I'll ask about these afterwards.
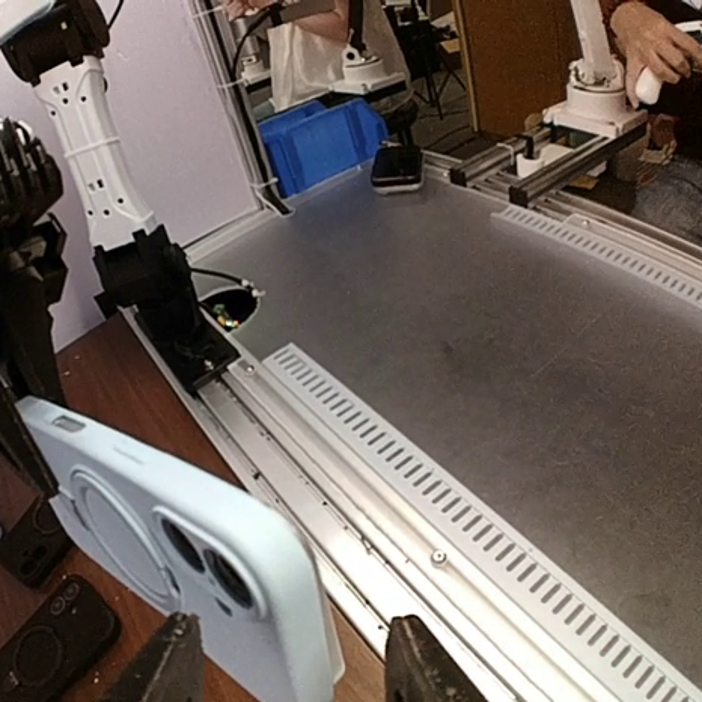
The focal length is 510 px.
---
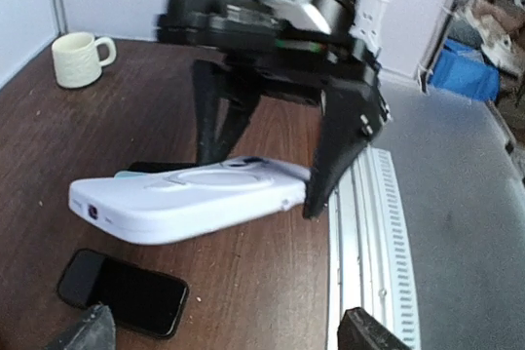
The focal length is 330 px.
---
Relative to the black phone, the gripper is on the right.
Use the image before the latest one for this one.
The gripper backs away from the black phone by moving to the right.
